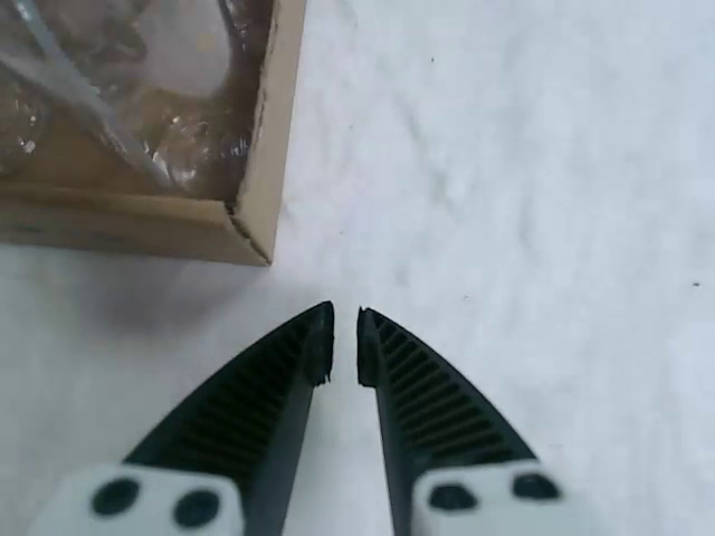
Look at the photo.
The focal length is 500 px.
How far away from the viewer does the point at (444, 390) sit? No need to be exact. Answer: About 11 centimetres
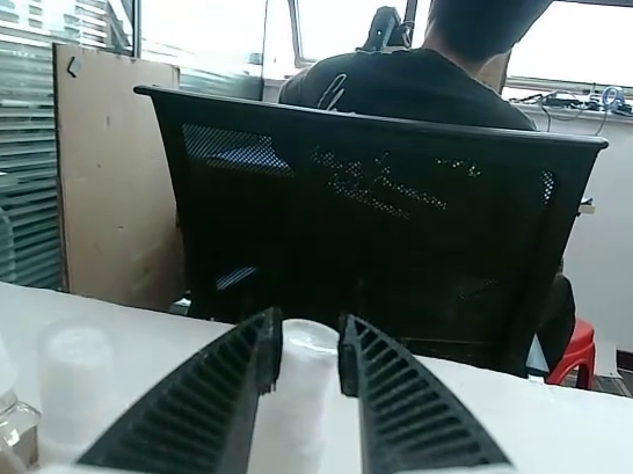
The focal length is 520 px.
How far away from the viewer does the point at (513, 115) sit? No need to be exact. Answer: About 74 centimetres
